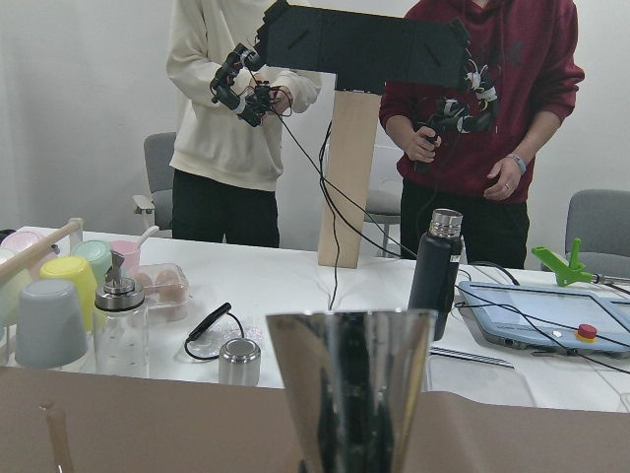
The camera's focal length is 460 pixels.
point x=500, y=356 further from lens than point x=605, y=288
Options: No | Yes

No

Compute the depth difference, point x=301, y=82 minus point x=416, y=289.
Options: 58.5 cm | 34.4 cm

58.5 cm

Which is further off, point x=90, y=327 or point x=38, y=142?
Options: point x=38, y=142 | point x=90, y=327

point x=38, y=142

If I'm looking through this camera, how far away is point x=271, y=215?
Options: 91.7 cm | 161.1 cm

161.1 cm

